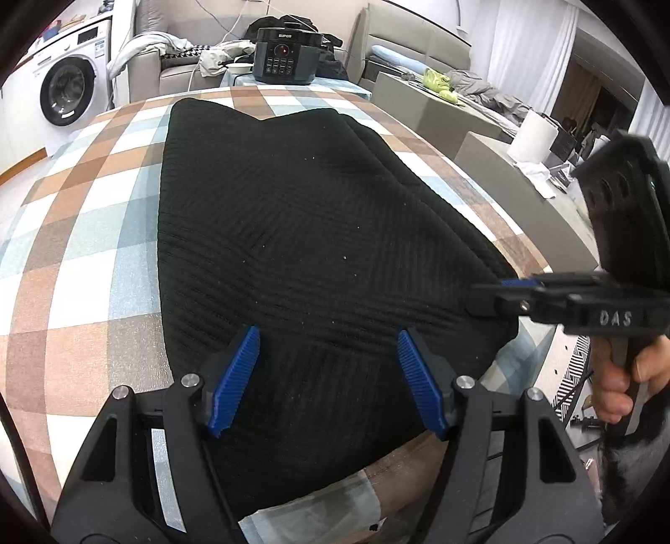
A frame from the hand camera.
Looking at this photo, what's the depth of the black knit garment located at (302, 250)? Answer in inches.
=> 6.9 inches
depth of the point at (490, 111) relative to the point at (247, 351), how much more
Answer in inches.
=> 49.3 inches
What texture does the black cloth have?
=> The black cloth has a ribbed knit texture with fine raised lines.
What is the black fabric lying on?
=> A table with a checked tablecloth
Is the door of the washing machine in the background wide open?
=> No, the washing machine's round door is shut.
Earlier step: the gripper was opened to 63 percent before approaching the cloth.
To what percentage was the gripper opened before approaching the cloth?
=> 63 percent
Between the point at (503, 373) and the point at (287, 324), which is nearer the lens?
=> The point at (287, 324)
